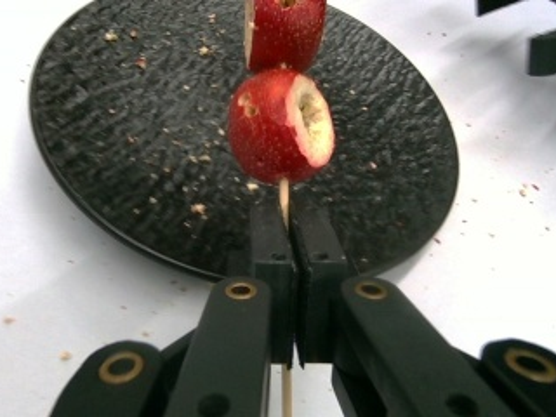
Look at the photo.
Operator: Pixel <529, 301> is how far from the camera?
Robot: Looks like 18.9 centimetres.
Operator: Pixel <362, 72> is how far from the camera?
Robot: Looks like 23.3 centimetres.
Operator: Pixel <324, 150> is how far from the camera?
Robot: Looks like 9.3 centimetres.
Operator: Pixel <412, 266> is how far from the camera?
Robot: Looks like 18.2 centimetres.
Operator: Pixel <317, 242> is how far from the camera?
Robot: Looks like 8.4 centimetres.
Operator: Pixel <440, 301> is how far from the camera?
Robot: Looks like 17.6 centimetres.
